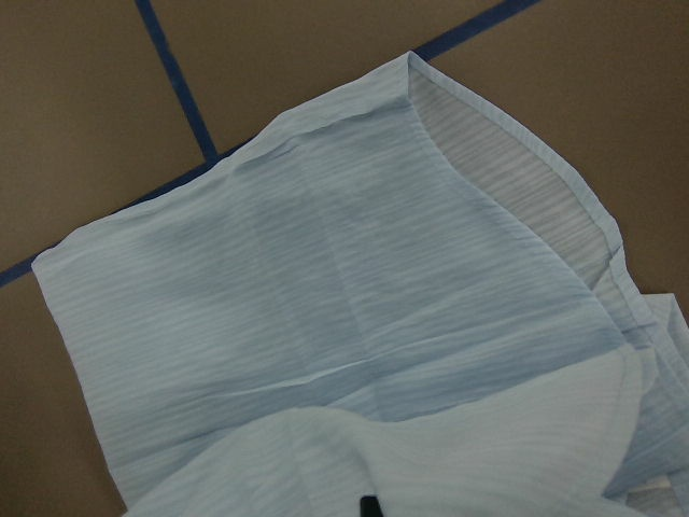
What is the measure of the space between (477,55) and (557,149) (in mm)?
70

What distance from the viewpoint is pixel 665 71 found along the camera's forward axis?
0.264 meters

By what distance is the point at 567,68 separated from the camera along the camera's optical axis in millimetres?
275

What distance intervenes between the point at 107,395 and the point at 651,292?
1.165 ft

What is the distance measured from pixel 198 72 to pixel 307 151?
9.5 centimetres

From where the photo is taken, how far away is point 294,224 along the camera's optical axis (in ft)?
1.021

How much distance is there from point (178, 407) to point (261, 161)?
17.6 centimetres

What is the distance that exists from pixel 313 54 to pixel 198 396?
234mm

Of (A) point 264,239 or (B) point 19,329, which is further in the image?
(B) point 19,329

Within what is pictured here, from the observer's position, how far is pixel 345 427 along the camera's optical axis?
0.841 feet

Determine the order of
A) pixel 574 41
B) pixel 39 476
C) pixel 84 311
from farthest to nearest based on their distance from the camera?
pixel 39 476 → pixel 84 311 → pixel 574 41

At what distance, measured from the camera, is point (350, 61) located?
0.990 ft

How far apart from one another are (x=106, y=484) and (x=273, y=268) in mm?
209

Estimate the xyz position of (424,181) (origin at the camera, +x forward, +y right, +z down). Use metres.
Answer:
(0.293, 0.046, -0.044)

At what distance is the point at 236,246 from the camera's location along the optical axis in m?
0.322

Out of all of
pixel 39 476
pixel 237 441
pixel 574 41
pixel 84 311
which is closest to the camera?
pixel 574 41

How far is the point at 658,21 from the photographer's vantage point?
263 millimetres

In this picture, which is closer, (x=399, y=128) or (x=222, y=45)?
(x=399, y=128)

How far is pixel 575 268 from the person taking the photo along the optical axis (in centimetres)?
27.7

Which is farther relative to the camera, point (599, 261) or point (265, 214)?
point (265, 214)

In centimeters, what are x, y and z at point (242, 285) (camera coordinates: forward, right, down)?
(32.3, -6.7, 1.9)

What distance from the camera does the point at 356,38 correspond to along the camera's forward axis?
30.0cm

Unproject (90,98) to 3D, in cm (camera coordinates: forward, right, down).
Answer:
(34.6, -17.7, -11.0)
